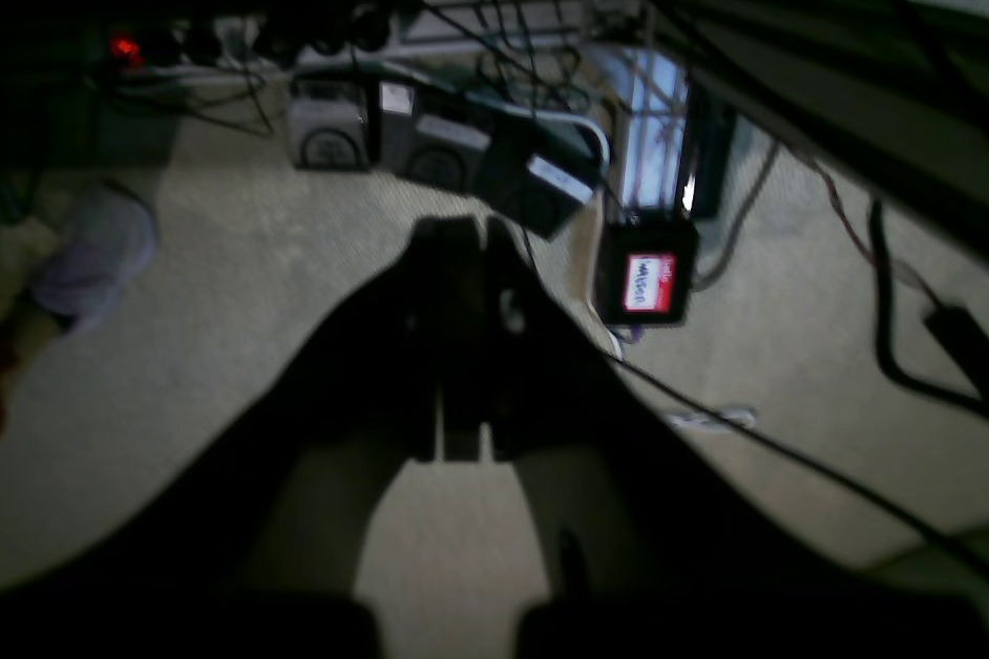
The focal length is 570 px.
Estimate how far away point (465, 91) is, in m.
0.517
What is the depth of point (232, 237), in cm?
61.0
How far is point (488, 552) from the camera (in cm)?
87.6
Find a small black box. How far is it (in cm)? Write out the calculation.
Position in the image: (646, 281)
Edge pixels: (595, 272), (693, 272)
Size in pixels = 693 - 595 = 98 px
Actual size ~ 9.5 cm
Distance from the camera = focal length * actual size / size in pixels = 570 * 9.5 / 98 = 55.3 cm
